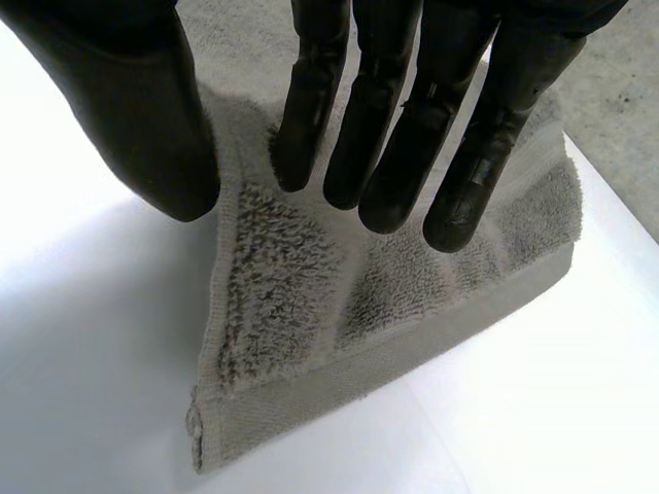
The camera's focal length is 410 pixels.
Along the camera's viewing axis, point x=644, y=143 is 0.522 m out.
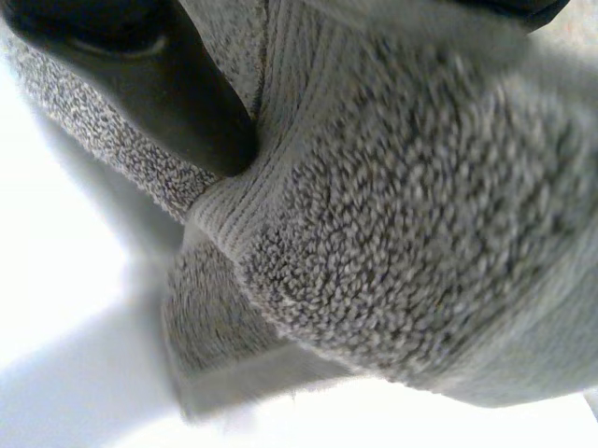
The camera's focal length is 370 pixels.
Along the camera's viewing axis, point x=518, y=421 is 0.373 m out.
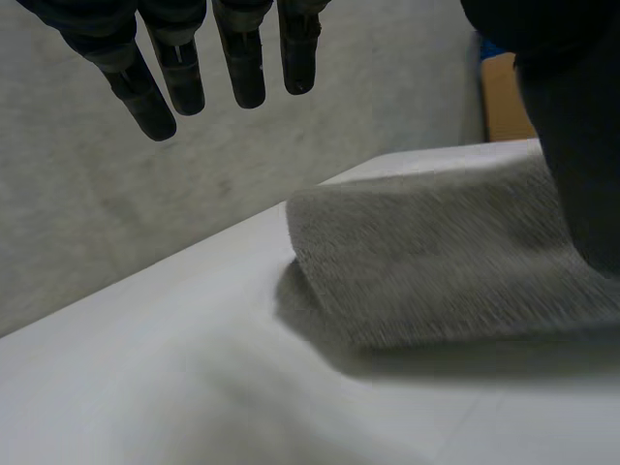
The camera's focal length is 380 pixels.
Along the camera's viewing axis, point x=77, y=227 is 0.543 m out.
